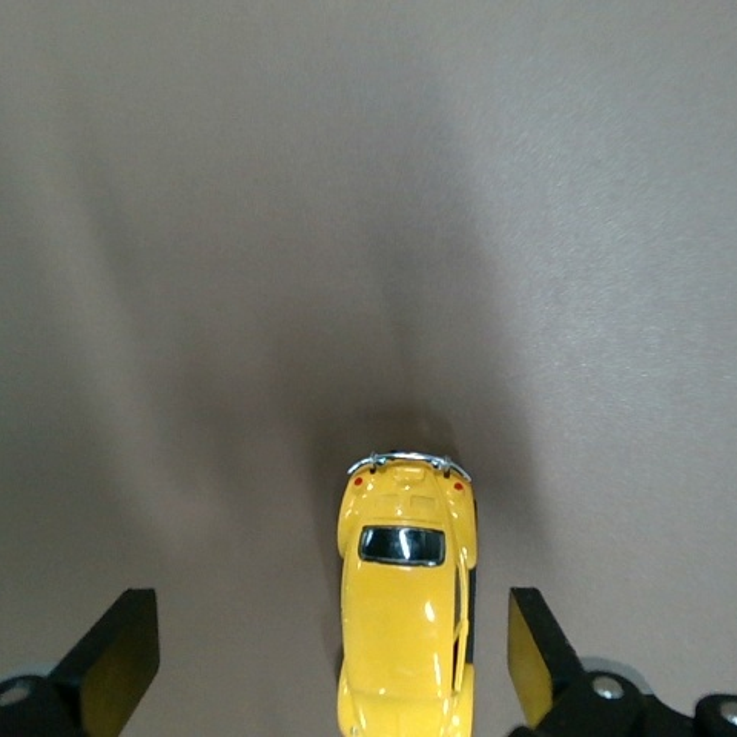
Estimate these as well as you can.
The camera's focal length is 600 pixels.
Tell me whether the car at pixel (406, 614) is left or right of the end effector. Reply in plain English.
Aligning the TCP with the car at pixel (406, 614) requires a shift to the right.
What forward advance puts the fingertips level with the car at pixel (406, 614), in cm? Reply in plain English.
For the fingertips to be even with the car at pixel (406, 614), the arm must advance 1.3 centimetres.
